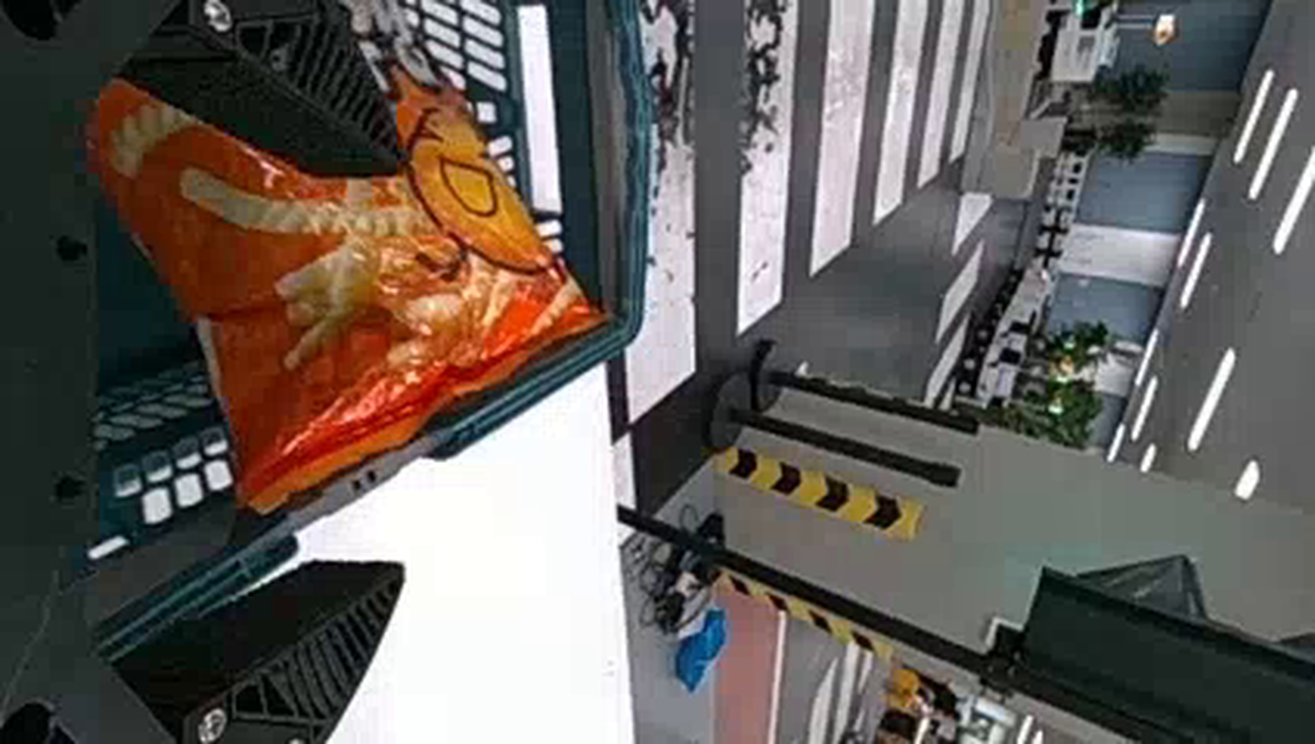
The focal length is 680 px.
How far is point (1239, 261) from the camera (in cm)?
786.0
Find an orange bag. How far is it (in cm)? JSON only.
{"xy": [376, 289], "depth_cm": 20.7}
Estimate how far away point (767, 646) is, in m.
4.168
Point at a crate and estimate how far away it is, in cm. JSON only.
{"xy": [147, 364], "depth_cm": 26.7}
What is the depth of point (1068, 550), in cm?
225.3
